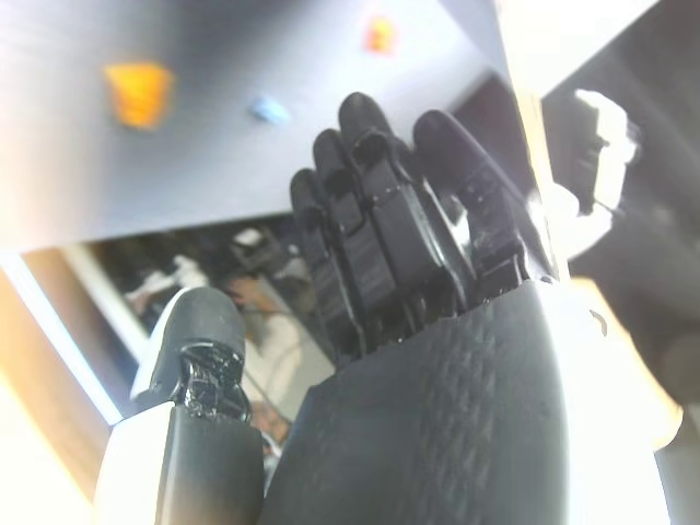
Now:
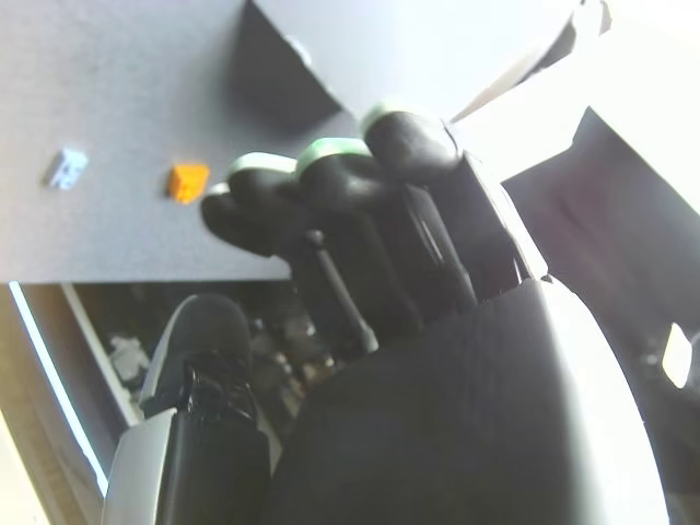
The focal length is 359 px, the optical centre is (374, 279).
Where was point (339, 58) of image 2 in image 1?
out of view
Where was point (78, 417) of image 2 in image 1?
[102, 384]
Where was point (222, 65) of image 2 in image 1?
out of view
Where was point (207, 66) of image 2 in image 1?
out of view
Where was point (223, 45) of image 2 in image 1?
out of view
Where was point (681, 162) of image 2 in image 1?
out of view
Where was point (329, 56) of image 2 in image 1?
out of view
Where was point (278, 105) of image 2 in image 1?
out of view
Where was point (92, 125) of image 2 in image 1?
out of view
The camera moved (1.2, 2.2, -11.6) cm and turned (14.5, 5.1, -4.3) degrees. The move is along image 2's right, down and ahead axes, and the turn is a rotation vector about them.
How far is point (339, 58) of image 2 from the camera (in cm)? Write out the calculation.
Same point in image 1: out of view, so can't triangulate
Depth by eye ~ 23.0 cm
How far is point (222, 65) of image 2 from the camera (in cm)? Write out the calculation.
Same point in image 1: out of view, so can't triangulate
Depth by eye ~ 29.1 cm
